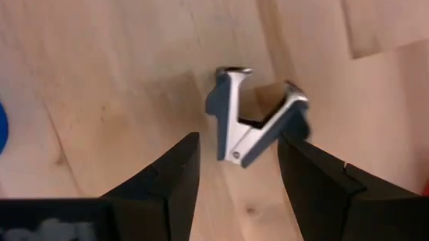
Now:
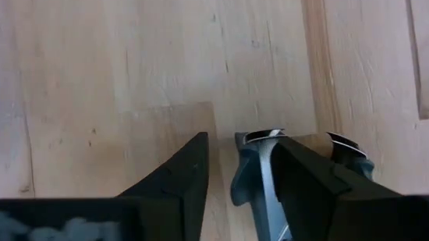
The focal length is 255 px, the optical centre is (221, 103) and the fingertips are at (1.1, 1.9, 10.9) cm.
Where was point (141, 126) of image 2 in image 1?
[139, 99]
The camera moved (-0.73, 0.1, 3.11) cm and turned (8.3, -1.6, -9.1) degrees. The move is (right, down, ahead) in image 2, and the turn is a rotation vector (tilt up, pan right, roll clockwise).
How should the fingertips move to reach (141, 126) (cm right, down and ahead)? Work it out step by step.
Match in image 1: (139, 99)
Lens distortion: small
Without the rotation = (139, 99) rotated by (-8.3, 1.6, 9.1) degrees = (145, 123)
Parallax in x = 145 - 141 = 4 px, too small to triangulate
Depth by eye ≈ 11.3 cm
Right of the camera = (x - centre x) × depth / focal length = (141 - 221) × 11.3 / 255 = -3.5 cm
Down from the camera = (y - centre y) × depth / focal length = (126 - 103) × 11.3 / 255 = 1.0 cm
Offset = (right, down, depth) - fingertips = (-3.5, 1.0, 11.3) - (1.1, 1.9, 10.9) = (-4.6, -0.9, 0.4) cm
If I closed now, would that point be between the fingertips? maybe
